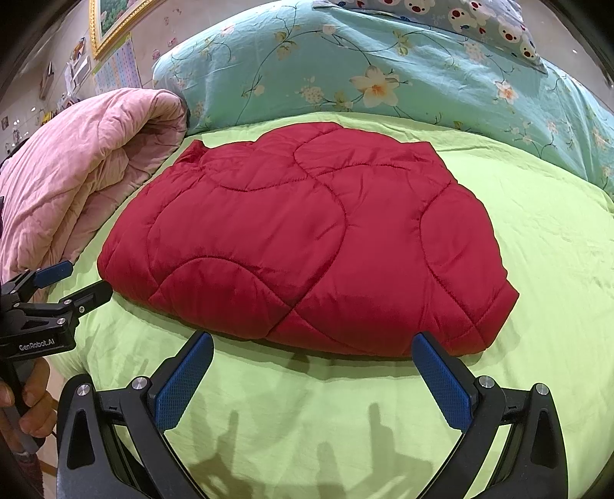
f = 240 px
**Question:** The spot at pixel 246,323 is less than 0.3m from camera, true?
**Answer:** yes

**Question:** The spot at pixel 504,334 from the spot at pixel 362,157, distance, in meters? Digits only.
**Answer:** 0.239

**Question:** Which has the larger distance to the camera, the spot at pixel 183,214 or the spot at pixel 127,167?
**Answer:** spot at pixel 127,167

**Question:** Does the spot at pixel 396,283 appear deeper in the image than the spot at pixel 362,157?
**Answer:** no

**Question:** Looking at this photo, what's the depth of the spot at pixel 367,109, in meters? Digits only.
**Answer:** 0.455

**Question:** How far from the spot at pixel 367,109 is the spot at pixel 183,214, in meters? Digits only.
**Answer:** 0.473

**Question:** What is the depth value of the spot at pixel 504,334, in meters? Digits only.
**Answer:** 0.173

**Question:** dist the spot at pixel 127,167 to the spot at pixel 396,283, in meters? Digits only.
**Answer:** 0.723

